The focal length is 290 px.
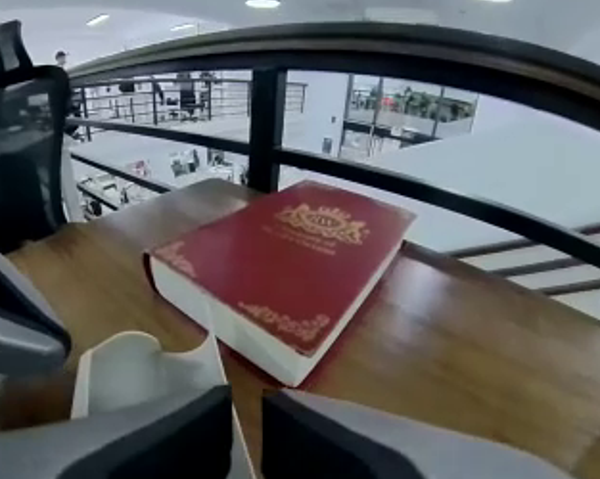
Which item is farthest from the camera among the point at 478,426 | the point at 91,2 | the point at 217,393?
the point at 91,2

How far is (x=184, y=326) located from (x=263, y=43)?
19.25 inches

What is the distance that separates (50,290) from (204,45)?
0.552 meters

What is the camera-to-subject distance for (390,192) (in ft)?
1.588

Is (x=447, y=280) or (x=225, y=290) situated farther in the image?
(x=447, y=280)

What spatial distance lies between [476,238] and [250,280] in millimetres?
1862

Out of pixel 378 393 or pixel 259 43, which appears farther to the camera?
pixel 259 43

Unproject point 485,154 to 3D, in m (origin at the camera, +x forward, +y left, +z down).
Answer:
(1.626, -1.135, -0.511)

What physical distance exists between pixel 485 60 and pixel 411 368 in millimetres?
379

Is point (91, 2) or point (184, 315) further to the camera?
point (91, 2)

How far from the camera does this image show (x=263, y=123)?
544 mm

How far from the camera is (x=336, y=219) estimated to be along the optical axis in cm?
32.2

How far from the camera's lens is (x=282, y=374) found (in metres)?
0.181

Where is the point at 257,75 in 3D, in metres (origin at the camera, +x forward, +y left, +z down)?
(0.506, 0.072, -0.313)

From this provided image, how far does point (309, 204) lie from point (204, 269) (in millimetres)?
177

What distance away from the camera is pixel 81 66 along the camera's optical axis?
794 millimetres

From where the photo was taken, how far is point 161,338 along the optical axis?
205mm

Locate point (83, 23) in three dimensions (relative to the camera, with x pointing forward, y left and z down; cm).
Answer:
(330.2, 339.5, -368.6)

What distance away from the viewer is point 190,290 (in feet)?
0.668

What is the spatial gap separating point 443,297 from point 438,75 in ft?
0.973

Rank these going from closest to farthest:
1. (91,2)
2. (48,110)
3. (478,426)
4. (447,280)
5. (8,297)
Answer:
(8,297)
(478,426)
(447,280)
(48,110)
(91,2)

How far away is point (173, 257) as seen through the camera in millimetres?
221

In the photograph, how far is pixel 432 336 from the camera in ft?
0.808
